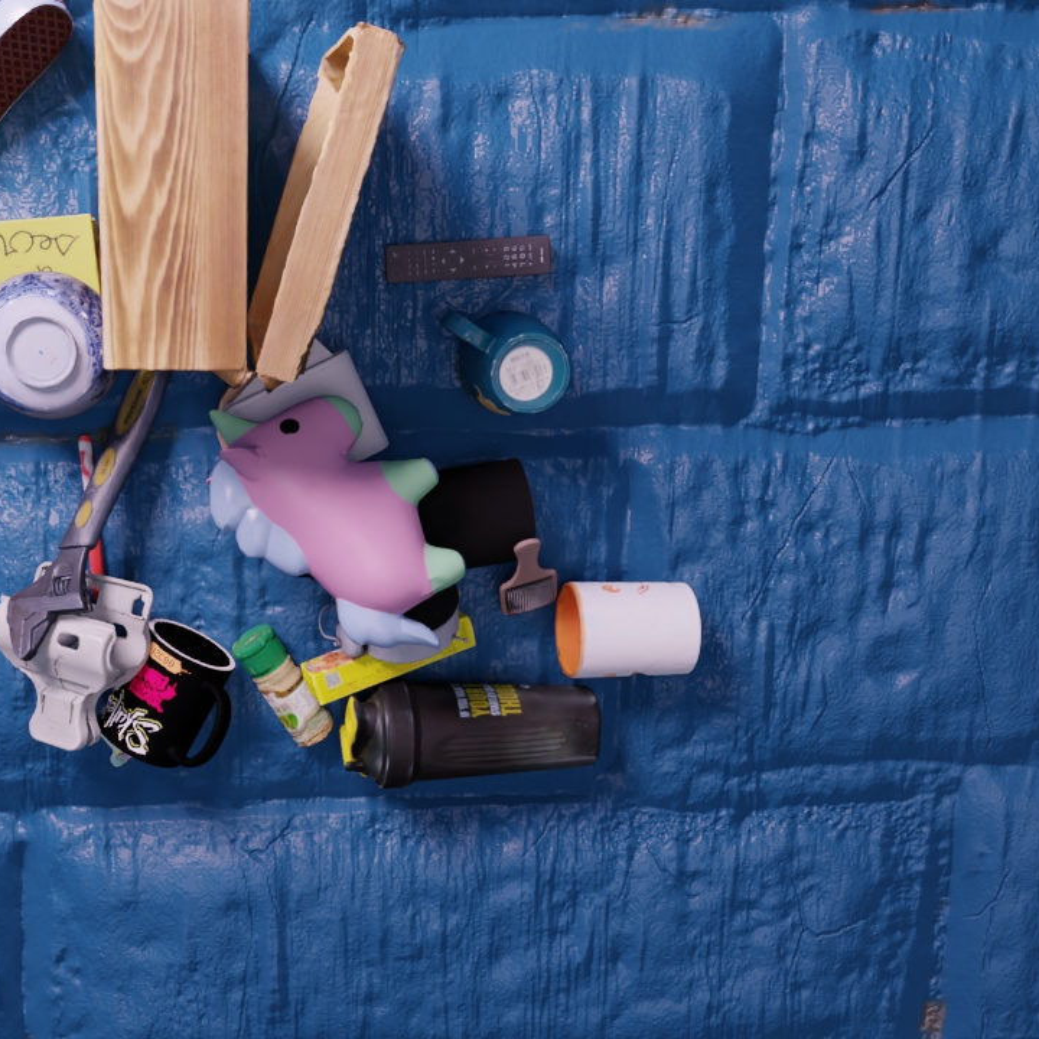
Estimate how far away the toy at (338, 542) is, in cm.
101.0
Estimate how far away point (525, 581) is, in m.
1.10
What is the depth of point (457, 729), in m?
1.11
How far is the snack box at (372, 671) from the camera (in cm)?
113.9
